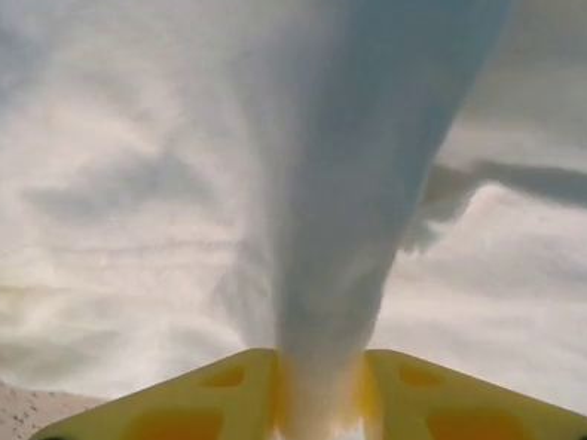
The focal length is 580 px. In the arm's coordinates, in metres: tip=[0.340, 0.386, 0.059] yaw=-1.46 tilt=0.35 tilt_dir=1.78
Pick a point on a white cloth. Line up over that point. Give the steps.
White cloth: pixel (162, 46)
Going straight down, the gripper lands at: (383, 233)
Error right in the picture: about -0.050 m
Error up in the picture: about 0.037 m
Picture right, in the arm's axes = (cos(yaw), sin(yaw)) = (cos(-1.46), sin(-1.46)) = (0.111, -0.994)
Picture up, in the arm's axes = (-sin(yaw), cos(yaw)) = (0.994, 0.111)
Move = error right * picture right + error up * picture up = -0.050 * (0.111, -0.994) + 0.037 * (0.994, 0.111) = (0.031, 0.054) m
Goal = tip + move = (0.340, 0.386) + (0.031, 0.054) = (0.371, 0.440) m
Distance to move = sqrt(0.031^2 + 0.054^2) = 0.062 m
Lined up before the move (within 0.02 m)? 0.062 >= 0.02, so no
